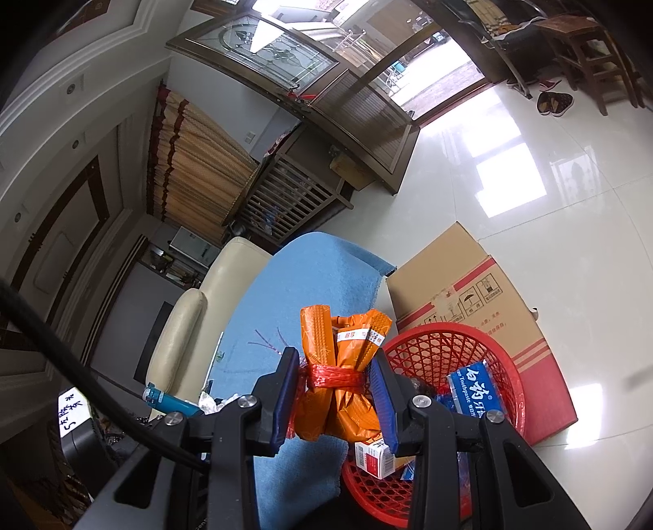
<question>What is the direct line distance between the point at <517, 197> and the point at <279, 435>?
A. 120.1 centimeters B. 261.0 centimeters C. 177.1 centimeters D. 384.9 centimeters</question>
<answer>A.</answer>
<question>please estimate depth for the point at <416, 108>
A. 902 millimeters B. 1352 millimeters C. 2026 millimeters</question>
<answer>C.</answer>
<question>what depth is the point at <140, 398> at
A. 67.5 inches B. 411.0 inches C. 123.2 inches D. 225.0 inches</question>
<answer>C.</answer>
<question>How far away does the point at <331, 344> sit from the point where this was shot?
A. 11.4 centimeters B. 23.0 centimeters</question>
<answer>A.</answer>
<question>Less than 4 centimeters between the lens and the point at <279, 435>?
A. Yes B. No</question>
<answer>B.</answer>
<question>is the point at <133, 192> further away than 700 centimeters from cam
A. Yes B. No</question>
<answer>B.</answer>
